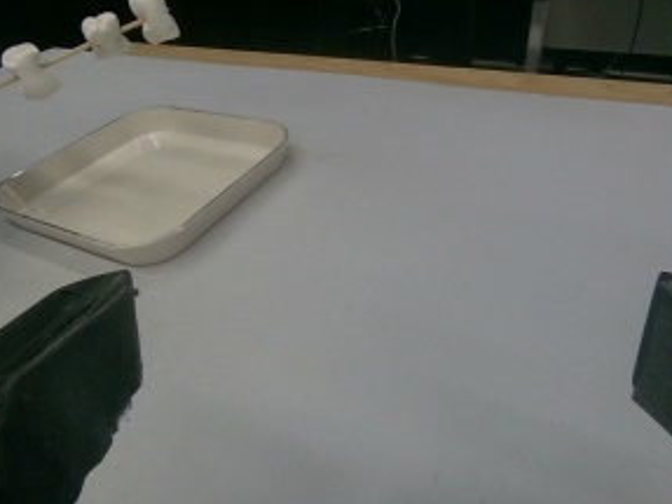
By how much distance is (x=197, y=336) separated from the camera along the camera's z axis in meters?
0.23

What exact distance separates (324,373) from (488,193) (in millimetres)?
154

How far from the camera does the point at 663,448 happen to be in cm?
16.6

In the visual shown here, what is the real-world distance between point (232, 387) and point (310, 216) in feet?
0.39

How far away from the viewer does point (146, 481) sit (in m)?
0.17

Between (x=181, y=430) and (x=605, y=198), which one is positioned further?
(x=605, y=198)

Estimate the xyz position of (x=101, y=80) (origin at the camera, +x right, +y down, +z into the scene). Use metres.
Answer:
(-0.241, -0.176, 0.524)

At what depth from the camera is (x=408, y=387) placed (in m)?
0.19

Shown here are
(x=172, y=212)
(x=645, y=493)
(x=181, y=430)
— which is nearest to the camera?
(x=645, y=493)

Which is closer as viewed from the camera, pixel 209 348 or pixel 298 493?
pixel 298 493

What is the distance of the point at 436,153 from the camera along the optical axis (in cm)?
33.7

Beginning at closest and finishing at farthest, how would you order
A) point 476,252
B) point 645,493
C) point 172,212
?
point 645,493, point 476,252, point 172,212

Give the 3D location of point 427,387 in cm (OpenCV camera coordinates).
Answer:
(3.5, 5.2, 19.4)

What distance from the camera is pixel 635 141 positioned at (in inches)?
12.76

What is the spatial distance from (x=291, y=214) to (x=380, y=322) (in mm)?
100

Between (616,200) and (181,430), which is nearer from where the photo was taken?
(181,430)

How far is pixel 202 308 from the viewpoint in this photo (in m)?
0.24

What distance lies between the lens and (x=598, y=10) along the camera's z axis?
145.1 centimetres

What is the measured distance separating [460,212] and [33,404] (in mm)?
249

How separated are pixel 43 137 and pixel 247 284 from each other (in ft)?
0.94

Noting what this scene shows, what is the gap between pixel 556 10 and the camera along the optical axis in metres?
1.51

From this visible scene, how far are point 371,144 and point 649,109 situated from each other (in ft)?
0.65

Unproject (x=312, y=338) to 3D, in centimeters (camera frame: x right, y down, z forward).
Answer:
(-1.0, 3.7, 21.9)
